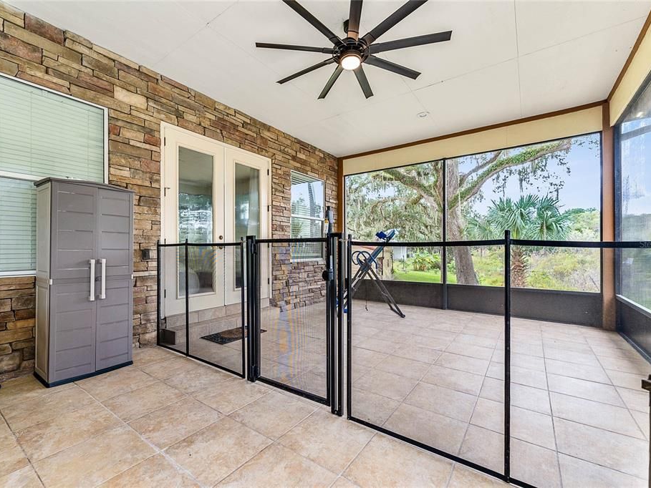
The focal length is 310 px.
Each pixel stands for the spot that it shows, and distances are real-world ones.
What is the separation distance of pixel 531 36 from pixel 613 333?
2955 mm

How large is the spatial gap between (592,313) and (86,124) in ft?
18.0

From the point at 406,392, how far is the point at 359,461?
881 millimetres

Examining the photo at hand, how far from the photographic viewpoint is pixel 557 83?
12.4 ft

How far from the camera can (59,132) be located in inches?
105

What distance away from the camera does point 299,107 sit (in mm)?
4320

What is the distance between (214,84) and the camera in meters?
3.65

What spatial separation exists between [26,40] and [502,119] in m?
5.70

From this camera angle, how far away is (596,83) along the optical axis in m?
3.78

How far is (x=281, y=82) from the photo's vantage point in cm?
333

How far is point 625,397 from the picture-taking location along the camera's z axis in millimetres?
2264

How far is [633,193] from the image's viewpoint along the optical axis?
3.58 meters

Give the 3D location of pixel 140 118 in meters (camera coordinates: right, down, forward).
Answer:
(-2.01, -1.37, 3.25)

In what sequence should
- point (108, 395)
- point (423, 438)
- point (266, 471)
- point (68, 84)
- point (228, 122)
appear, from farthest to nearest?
point (228, 122), point (68, 84), point (108, 395), point (423, 438), point (266, 471)

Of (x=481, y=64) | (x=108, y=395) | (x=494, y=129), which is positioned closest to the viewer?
(x=108, y=395)

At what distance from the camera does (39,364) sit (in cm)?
242

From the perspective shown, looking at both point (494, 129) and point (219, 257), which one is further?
point (494, 129)

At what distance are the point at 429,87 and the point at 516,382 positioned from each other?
330 cm

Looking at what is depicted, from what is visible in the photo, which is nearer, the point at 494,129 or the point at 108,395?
the point at 108,395

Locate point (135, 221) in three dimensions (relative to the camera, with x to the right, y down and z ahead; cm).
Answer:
(-202, -24, 317)

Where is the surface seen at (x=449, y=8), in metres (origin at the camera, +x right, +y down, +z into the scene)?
(1.00, -1.92, 2.54)

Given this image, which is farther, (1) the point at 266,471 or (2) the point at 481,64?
(2) the point at 481,64

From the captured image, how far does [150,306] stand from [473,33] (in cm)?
421
